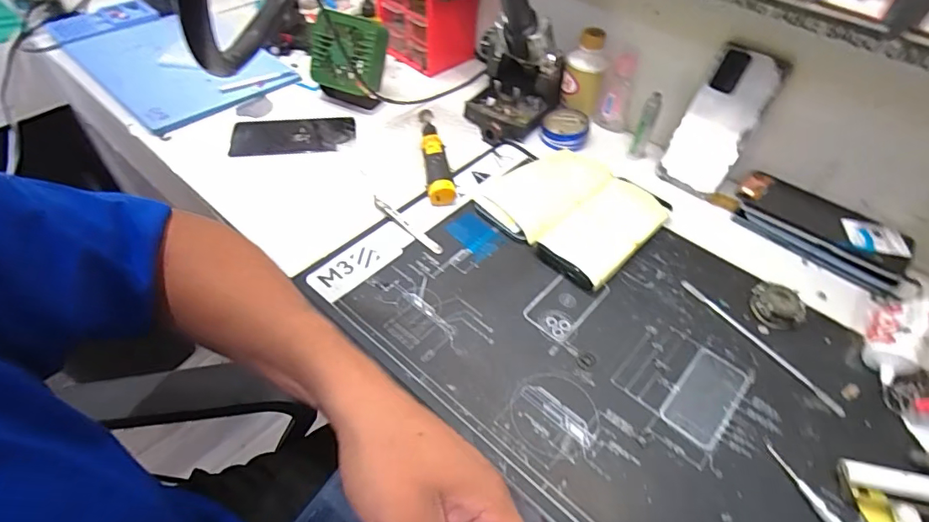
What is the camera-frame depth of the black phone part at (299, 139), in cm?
63.3
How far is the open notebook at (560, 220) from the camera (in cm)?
55.4
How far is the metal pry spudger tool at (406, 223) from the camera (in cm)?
53.6
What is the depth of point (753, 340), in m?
0.47
